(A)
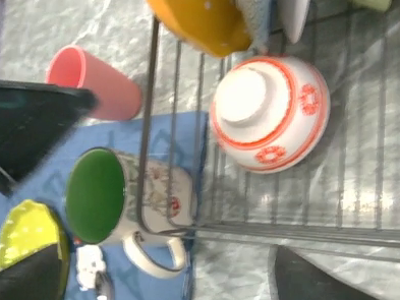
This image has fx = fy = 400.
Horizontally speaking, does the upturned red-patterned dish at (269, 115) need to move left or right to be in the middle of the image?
left
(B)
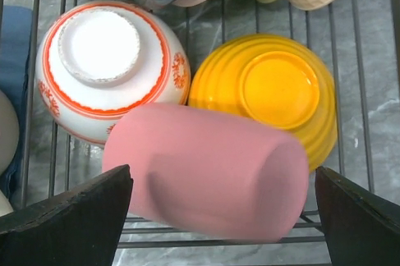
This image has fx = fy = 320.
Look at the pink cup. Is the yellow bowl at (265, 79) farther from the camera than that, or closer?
farther
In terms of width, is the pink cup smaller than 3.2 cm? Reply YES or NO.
NO
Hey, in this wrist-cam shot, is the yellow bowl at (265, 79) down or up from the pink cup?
up
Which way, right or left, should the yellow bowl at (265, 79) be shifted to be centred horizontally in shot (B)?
left
